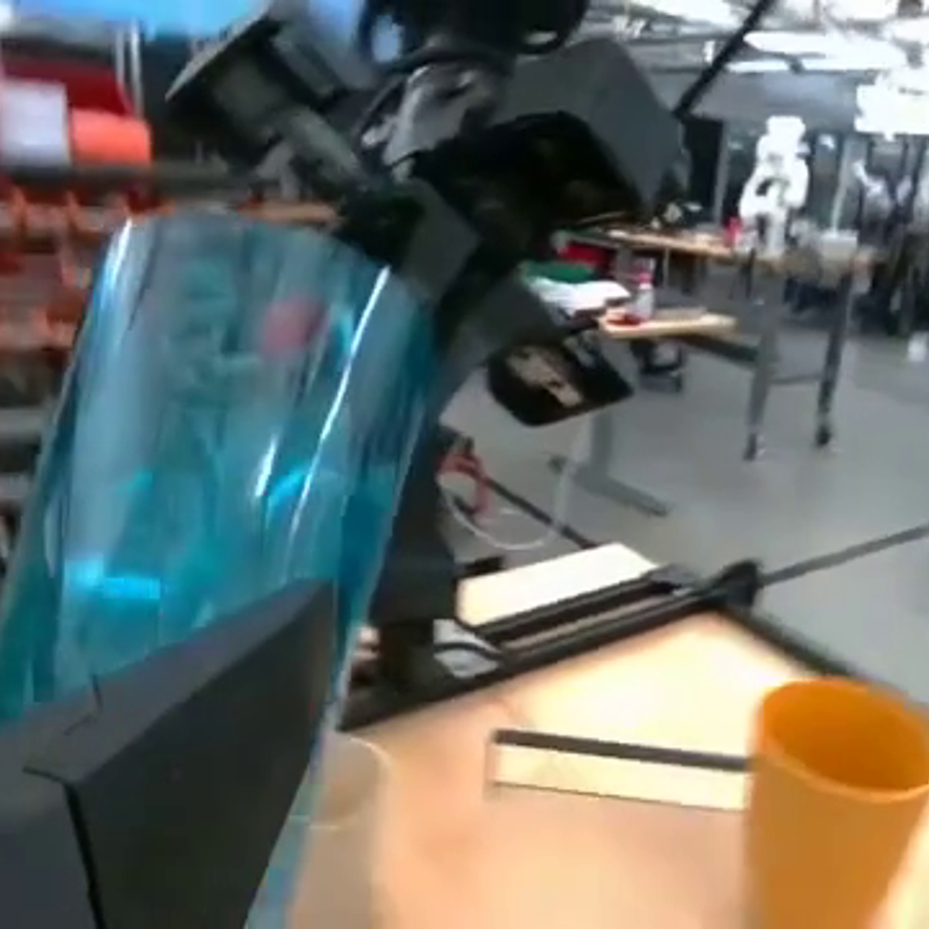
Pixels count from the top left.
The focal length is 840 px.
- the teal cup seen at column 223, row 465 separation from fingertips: 0.109m.
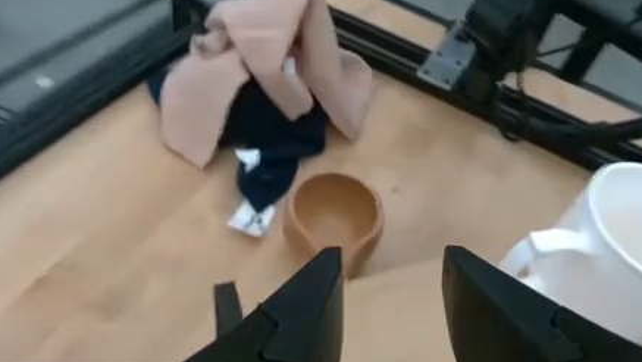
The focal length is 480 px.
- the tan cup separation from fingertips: 0.372m.
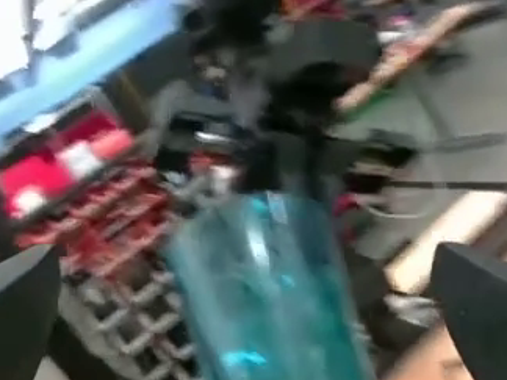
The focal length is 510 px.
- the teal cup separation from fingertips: 0.125m.
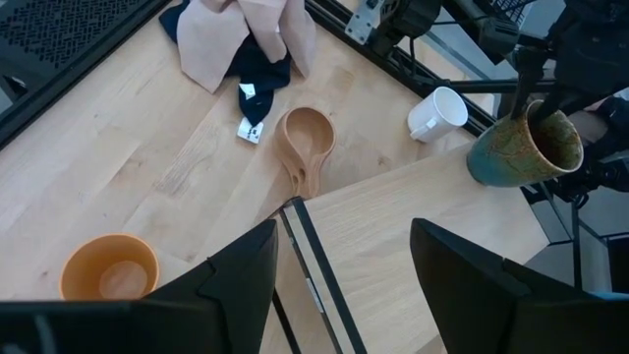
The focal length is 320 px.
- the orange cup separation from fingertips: 0.370m.
